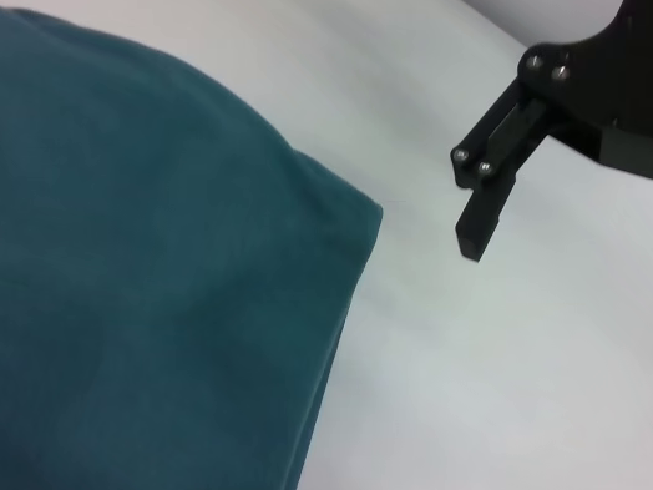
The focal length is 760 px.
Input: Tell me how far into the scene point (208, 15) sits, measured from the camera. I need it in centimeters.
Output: 47.4 cm
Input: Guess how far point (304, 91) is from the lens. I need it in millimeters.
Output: 472 mm
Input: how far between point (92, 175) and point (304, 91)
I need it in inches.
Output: 8.5 in
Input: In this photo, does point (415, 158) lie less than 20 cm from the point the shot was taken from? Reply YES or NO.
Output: NO
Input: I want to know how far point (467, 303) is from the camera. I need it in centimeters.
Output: 41.3 cm
